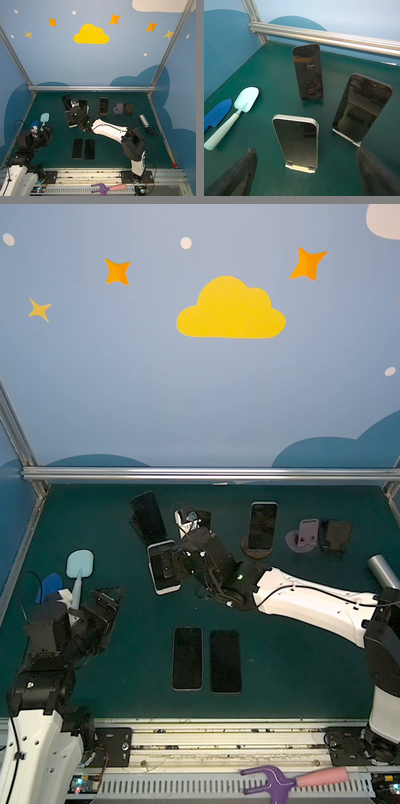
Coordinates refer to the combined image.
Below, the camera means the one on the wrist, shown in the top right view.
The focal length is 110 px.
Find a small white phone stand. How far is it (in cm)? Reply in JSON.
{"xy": [300, 168], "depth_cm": 24.7}
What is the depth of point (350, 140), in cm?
26.7
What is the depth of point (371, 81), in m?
0.188
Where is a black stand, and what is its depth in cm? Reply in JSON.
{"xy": [313, 98], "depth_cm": 34.0}
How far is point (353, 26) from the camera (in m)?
0.389
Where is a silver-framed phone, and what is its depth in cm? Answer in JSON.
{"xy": [296, 140], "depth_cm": 18.9}
